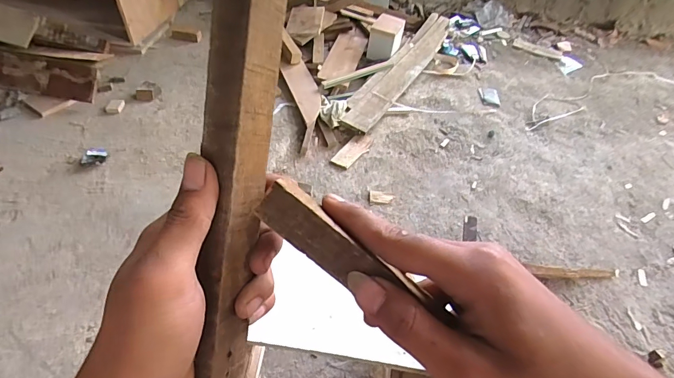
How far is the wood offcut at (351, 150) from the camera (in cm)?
127.7
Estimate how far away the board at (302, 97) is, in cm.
140.2
